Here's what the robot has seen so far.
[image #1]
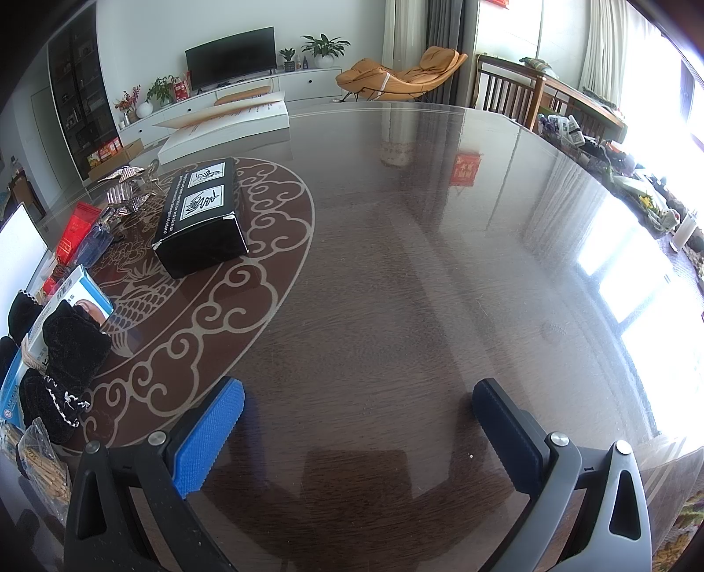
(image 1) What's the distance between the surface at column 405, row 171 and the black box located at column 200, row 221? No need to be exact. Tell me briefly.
About 181 mm.
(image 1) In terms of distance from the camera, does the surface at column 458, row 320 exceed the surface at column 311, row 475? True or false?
True.
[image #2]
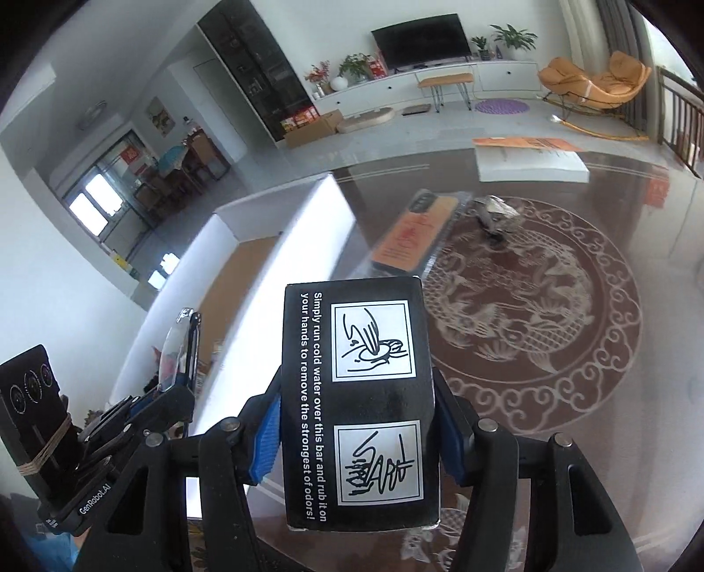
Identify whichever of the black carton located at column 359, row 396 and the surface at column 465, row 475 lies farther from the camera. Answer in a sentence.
The black carton located at column 359, row 396 is the more distant one.
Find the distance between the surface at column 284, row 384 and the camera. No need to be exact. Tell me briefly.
Roughly 97 mm.
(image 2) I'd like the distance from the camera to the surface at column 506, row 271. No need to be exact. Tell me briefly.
281 mm.
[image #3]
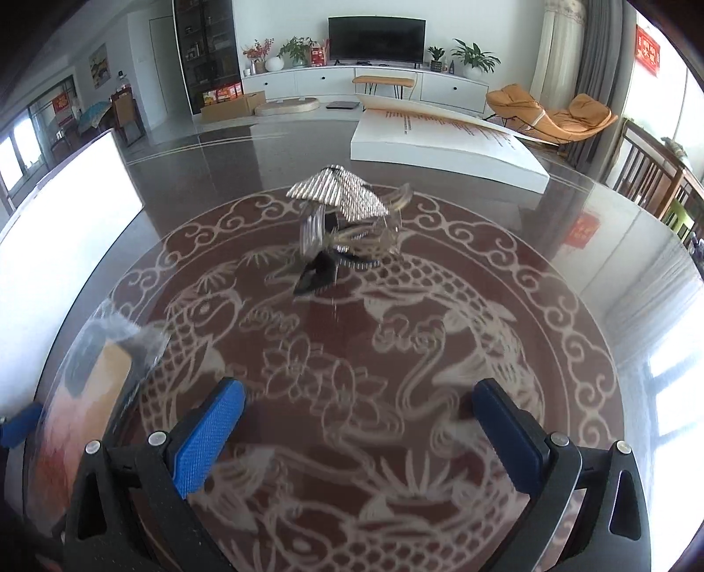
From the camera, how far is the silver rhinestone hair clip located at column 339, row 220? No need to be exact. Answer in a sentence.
The depth is 114 mm.
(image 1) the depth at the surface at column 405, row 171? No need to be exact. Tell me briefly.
228 mm from the camera.
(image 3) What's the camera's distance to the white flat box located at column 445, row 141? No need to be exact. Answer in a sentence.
The camera is 216 mm from the white flat box located at column 445, row 141.
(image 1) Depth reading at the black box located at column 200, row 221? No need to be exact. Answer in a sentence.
It's about 132 mm away.
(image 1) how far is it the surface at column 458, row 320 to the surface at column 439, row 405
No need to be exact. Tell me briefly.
Roughly 46 mm.
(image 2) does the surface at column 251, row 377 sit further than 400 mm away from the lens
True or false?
False.
